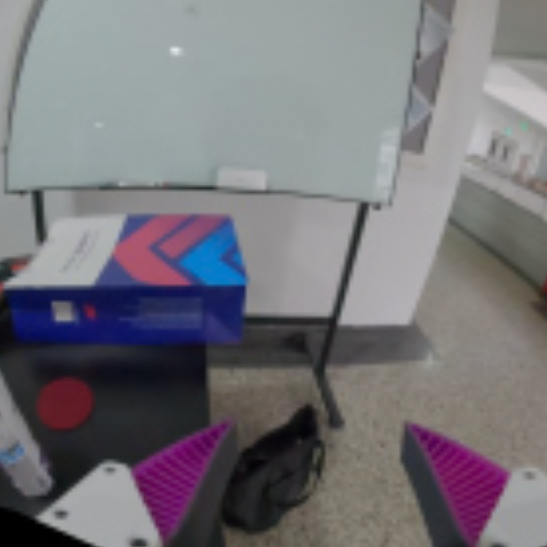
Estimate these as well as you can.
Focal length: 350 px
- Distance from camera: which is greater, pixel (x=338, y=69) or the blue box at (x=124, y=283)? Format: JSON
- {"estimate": "pixel (x=338, y=69)"}
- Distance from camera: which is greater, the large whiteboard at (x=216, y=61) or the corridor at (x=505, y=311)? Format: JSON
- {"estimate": "corridor"}
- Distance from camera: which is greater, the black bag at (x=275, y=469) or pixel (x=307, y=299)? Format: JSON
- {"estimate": "pixel (x=307, y=299)"}
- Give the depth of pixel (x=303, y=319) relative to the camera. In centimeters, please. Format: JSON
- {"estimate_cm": 131.5}
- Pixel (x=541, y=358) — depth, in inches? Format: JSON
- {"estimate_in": 74.4}
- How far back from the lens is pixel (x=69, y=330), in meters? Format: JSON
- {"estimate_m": 0.482}
